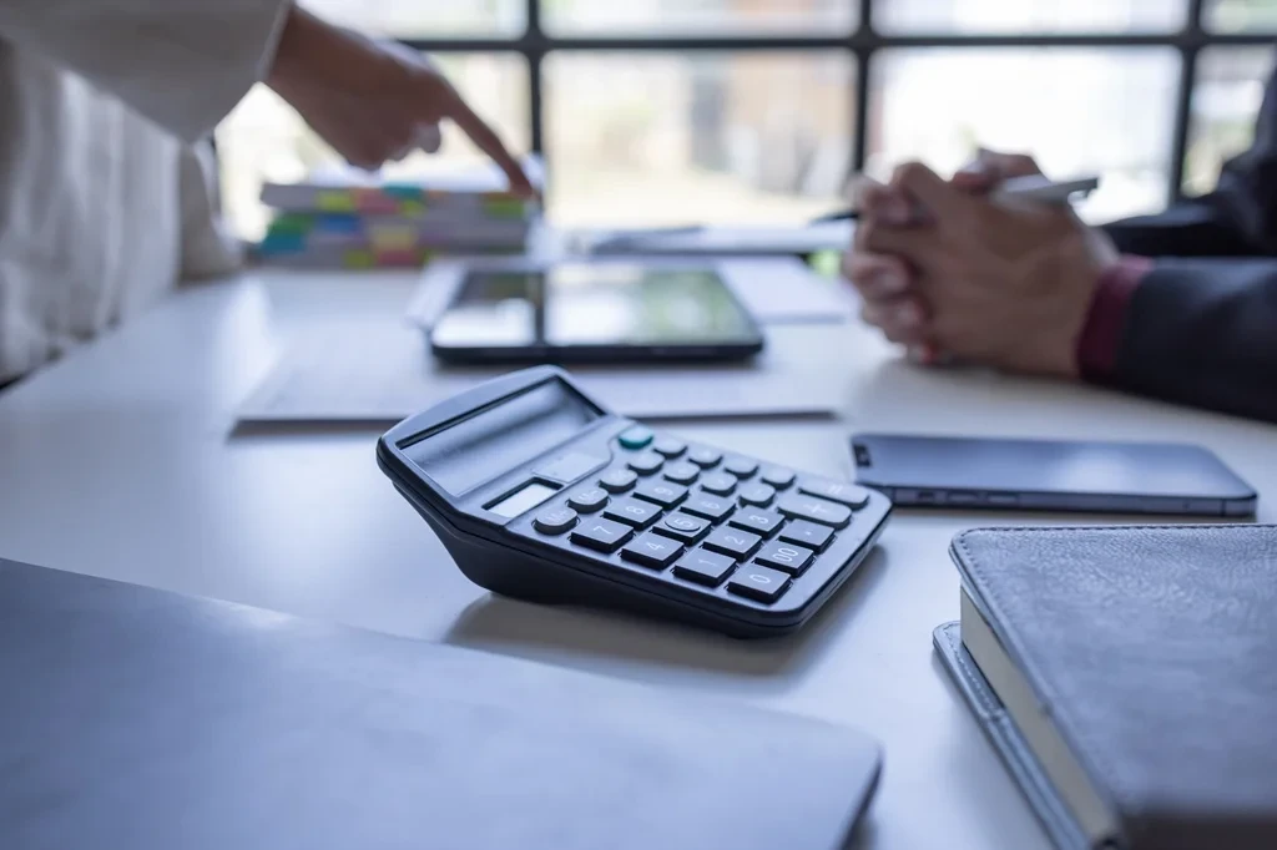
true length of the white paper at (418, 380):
0.265 meters
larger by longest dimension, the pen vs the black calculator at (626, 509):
The black calculator
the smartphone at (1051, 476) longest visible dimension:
0.151 meters
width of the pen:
0.010 meters
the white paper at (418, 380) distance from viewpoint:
0.820 meters
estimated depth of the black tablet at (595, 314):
0.893 meters
